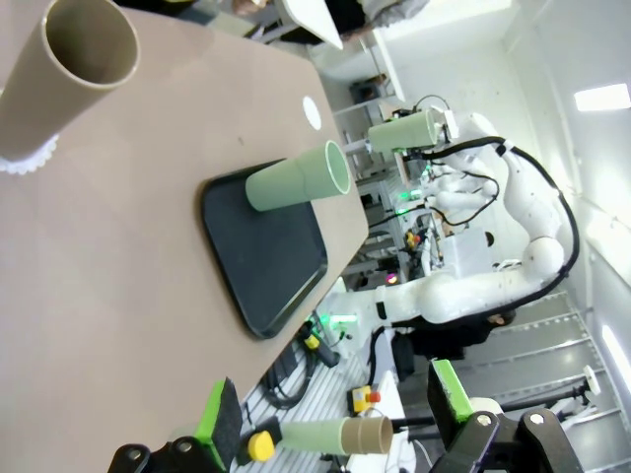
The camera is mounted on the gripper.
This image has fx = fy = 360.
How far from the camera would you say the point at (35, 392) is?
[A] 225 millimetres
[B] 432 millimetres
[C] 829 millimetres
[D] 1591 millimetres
[A] 225 millimetres
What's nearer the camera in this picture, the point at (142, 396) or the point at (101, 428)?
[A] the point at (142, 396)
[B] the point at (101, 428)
[B] the point at (101, 428)
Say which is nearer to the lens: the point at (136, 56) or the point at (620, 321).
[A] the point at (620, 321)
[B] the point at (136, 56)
[B] the point at (136, 56)
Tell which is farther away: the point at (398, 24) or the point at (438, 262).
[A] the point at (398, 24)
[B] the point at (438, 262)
[A] the point at (398, 24)
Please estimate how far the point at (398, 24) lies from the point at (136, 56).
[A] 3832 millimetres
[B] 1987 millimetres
[A] 3832 millimetres
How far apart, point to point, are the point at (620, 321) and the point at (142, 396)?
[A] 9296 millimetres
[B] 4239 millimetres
[B] 4239 millimetres
